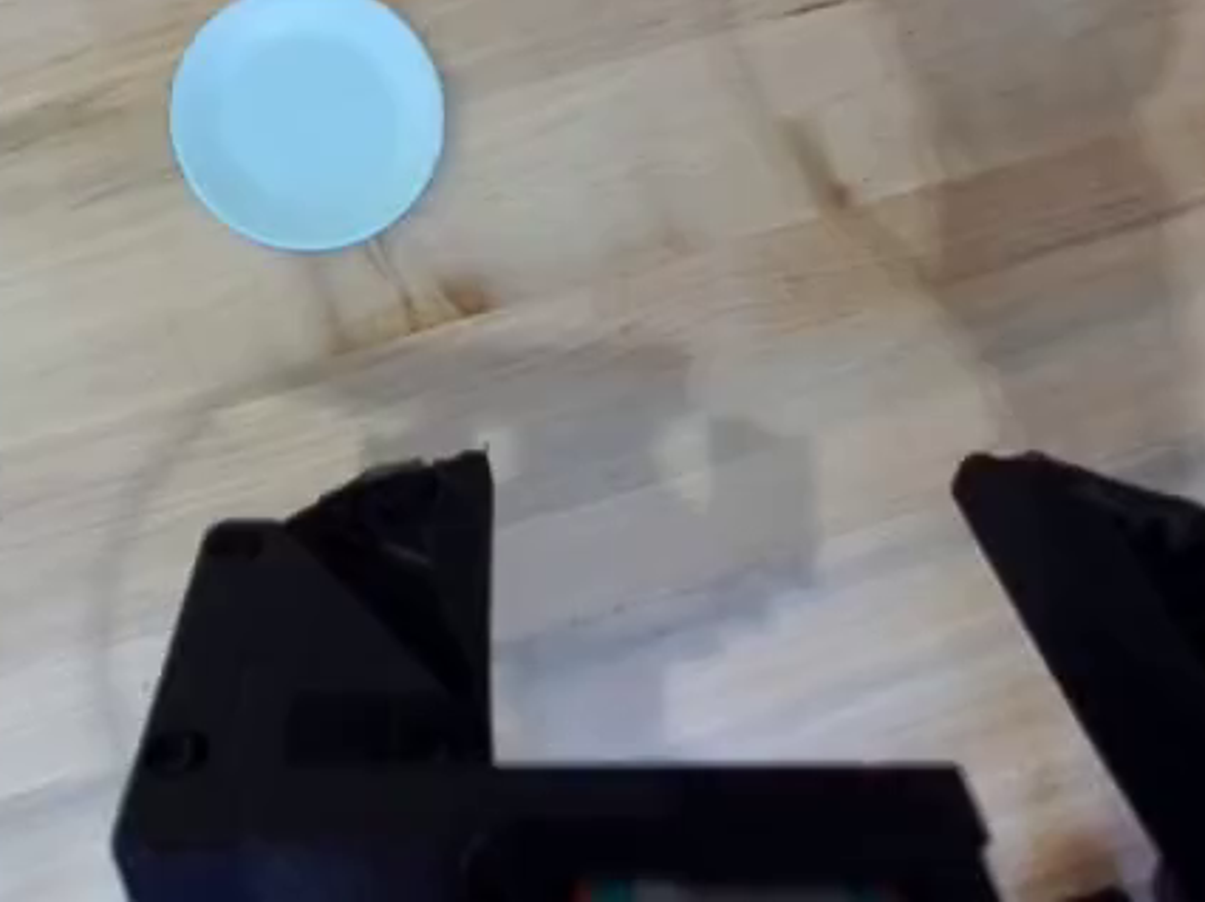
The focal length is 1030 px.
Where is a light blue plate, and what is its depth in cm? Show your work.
Pixel: (309, 91)
Opposite edges: (171, 117), (442, 117)
Span in pixels = 442 - 171 = 271 px
Real span ≈ 11.4 cm
Depth = focal length * real span / span in pixels = 1030 * 11.4 / 271 = 43.3 cm
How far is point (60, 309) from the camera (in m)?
0.436
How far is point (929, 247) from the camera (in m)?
0.457
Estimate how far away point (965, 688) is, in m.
0.451
